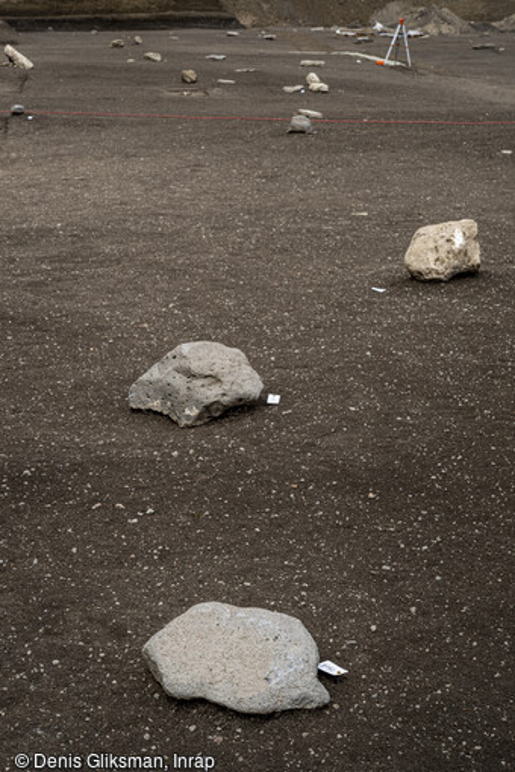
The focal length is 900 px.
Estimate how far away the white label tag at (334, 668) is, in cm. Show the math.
Opposite edges: (318, 663), (345, 674)
Physical size ≈ 10.4 cm
Size in the image = sqrt((345 - 318)^2 + (674 - 663)^2) = 29 px
Distance from the camera = focal length * physical size / size in the image = 900 * 10.4 / 29 = 322.8 cm
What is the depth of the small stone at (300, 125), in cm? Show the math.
Opposite edges: (287, 128), (313, 128)
Physical size ≈ 33.8 cm
Size in the image = 313 - 287 = 26 px
Distance from the camera = focal length * physical size / size in the image = 900 * 33.8 / 26 = 1170.0 cm
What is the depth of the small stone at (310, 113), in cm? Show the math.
Opposite edges: (298, 112), (322, 116)
Physical size ≈ 36.6 cm
Size in the image = sqrt((322 - 298)^2 + (116 - 112)^2) = 24 px
Distance from the camera = focal length * physical size / size in the image = 900 * 36.6 / 24 = 1372.5 cm
